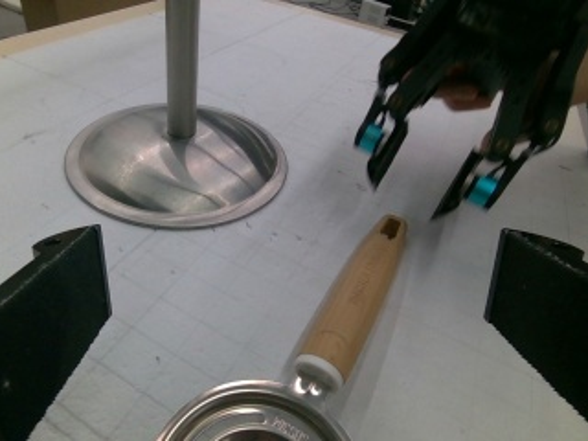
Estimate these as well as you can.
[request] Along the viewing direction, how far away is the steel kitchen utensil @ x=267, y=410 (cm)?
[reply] Roughly 15 centimetres.
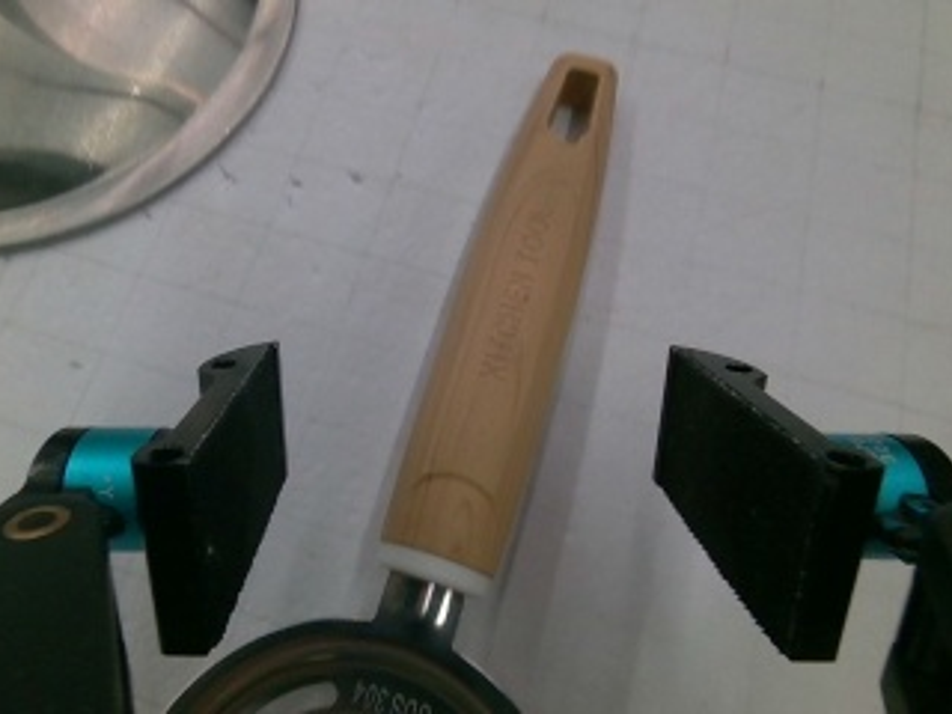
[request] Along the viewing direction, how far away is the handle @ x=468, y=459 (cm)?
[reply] Roughly 11 centimetres.
